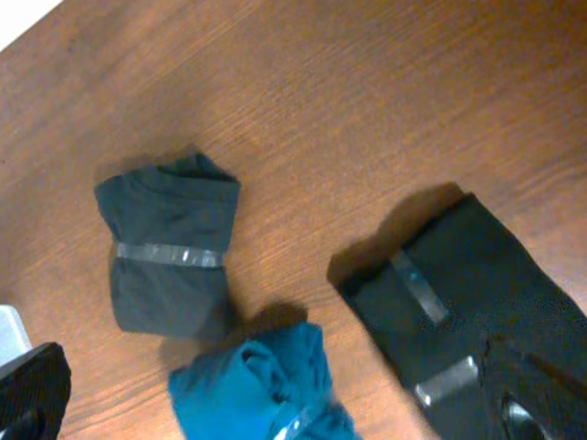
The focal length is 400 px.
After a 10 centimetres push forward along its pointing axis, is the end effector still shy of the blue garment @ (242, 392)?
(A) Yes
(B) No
(A)

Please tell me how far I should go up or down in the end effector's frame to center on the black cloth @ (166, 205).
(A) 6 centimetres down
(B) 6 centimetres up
(A)

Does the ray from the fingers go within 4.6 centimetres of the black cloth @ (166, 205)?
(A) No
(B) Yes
(A)

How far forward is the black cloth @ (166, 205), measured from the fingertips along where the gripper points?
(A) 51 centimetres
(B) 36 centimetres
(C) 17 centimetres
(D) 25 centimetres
(D)

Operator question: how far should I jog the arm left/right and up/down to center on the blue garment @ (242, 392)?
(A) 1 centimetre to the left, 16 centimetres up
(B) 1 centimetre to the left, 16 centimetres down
(B)

